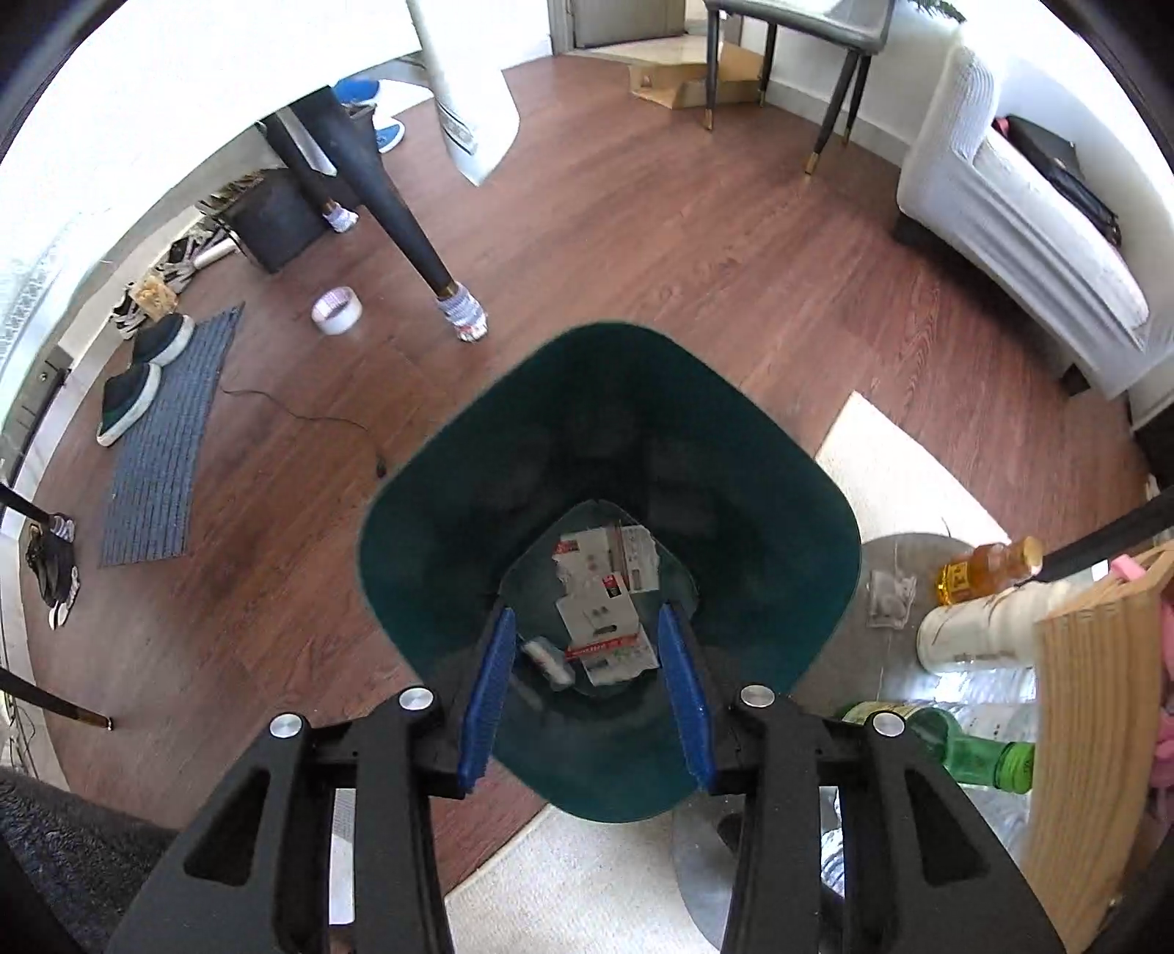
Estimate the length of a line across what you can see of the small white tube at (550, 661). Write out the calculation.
Real size ≈ 6.1 cm
Edges: (531, 639), (571, 685)
Size in the image = sqrt((571 - 531)^2 + (685 - 639)^2) = 61 px
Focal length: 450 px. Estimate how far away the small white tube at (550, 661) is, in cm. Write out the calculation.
Distance = focal length * real size / size in the image = 450 * 6.1 / 61 = 45.0 cm
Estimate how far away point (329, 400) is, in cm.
59.8
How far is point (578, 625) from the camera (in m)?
0.449
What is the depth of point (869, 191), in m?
0.776
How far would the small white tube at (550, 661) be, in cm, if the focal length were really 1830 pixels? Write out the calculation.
Distance = focal length * real size / size in the image = 1830 * 6.1 / 61 = 183.0 cm
